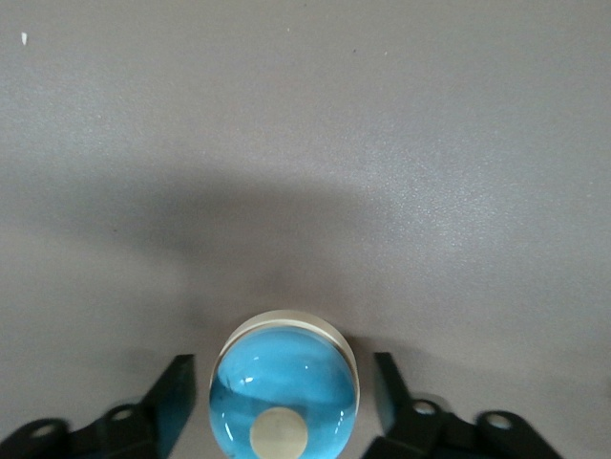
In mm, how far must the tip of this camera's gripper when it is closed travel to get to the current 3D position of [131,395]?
70

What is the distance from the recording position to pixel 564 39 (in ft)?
0.486

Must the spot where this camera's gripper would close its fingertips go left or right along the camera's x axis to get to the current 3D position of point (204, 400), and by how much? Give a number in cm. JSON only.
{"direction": "left", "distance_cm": 3.5}

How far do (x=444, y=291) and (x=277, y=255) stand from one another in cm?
7.3

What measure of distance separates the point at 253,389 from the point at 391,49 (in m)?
0.141

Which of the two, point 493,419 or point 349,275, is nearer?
point 493,419

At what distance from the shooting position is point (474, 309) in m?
0.157

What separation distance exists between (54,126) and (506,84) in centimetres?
19.1

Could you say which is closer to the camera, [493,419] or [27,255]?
[493,419]

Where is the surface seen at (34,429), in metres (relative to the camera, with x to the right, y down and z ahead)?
(-0.073, 0.053, 0.099)

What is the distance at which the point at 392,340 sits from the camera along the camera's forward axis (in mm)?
159

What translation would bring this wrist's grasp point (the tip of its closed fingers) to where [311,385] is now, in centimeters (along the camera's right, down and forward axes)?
(1.2, -0.7, -3.8)

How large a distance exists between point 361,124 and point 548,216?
8.7 centimetres

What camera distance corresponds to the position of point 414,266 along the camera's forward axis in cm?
15.7

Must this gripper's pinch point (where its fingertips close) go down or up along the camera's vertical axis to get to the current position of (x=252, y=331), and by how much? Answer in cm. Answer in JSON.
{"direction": "up", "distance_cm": 2.1}

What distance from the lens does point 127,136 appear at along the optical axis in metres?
0.157

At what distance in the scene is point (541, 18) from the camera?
14.8cm

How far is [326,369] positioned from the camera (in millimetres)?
129

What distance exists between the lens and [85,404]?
167mm

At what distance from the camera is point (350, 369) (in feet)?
0.479

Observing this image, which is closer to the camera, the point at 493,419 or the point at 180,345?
the point at 493,419

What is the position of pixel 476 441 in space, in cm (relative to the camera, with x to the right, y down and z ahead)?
(4.6, 5.8, 10.1)

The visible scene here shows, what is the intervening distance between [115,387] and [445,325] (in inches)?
5.87

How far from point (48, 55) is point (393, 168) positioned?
154 mm

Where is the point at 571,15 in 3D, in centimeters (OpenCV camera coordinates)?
(10.6, -8.6, 14.7)
